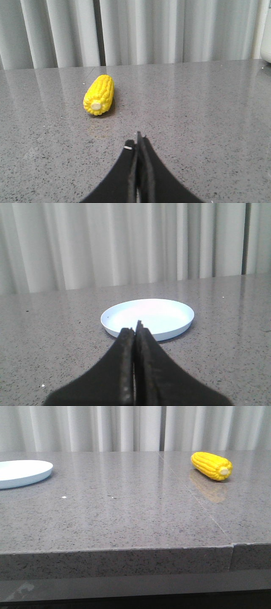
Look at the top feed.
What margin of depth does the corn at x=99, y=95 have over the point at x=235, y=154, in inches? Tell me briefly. It's 4.0 inches deeper.
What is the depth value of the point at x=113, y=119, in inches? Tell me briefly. Close to 14.9 inches.
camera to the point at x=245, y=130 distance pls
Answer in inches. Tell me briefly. Approximately 12.8 inches.
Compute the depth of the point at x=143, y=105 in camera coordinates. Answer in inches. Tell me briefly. The depth is 17.0 inches.
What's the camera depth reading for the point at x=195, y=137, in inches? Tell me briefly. Somewhere near 12.4 inches.
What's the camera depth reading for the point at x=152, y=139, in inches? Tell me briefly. Looks like 12.4 inches.
